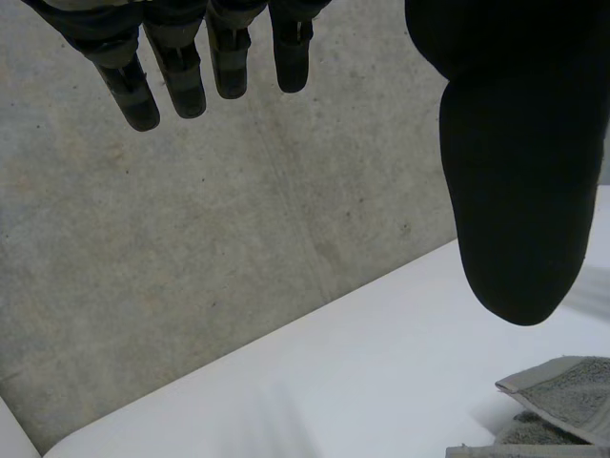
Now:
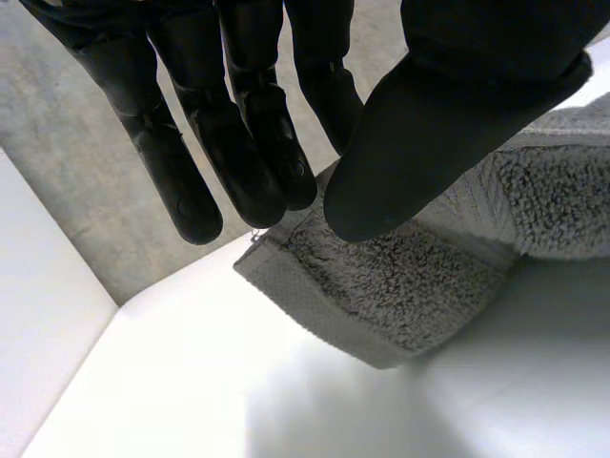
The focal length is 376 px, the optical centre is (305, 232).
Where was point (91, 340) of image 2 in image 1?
out of view
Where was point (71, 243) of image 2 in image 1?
out of view
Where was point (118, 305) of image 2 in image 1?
[39, 452]
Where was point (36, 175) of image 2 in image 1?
out of view
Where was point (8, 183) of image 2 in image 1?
out of view
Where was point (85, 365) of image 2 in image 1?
out of view
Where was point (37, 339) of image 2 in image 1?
out of view
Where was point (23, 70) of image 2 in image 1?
out of view
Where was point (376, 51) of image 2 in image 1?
[319, 215]
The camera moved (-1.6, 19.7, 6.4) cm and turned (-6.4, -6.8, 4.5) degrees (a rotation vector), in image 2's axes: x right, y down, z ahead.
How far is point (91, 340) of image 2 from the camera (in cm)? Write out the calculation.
Same point in image 1: out of view, so can't triangulate
Estimated depth: about 51.2 cm
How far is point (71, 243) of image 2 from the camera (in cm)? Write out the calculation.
Same point in image 1: out of view, so can't triangulate
Estimated depth: about 60.9 cm
